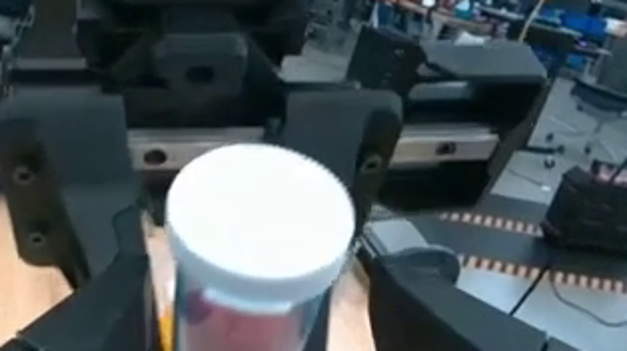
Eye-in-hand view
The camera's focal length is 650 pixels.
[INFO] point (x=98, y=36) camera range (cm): 16.0
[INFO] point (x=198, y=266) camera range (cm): 8.5
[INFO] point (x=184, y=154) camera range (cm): 16.9
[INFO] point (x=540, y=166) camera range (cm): 462.7
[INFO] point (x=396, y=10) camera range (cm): 517.4
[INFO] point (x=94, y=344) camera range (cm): 7.0
